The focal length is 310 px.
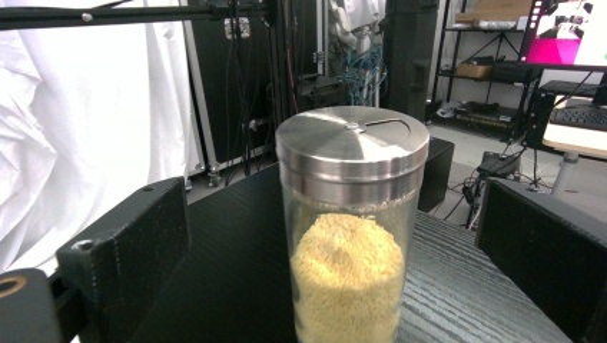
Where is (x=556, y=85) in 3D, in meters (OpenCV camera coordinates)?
(1.822, -0.618, 2.224)

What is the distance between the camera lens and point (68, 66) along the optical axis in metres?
1.291

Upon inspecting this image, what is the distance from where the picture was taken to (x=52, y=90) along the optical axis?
128.0cm

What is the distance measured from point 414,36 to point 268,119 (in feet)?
3.593

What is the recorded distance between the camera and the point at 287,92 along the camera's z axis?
1.251 m

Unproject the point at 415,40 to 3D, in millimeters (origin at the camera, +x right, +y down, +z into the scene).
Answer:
(733, -848, 2018)

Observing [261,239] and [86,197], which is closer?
[261,239]

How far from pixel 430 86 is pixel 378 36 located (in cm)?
100.0

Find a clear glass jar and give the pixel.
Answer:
(347, 236)

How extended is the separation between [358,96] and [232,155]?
95.6 cm

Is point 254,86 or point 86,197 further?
point 254,86

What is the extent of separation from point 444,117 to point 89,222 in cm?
276.7

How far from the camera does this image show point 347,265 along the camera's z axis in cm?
10.2

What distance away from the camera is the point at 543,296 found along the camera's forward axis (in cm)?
7.5

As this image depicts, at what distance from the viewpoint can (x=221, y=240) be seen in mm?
208

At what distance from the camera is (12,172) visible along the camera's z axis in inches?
47.26

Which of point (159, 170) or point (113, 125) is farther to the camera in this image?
point (159, 170)

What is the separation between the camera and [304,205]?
0.318 ft
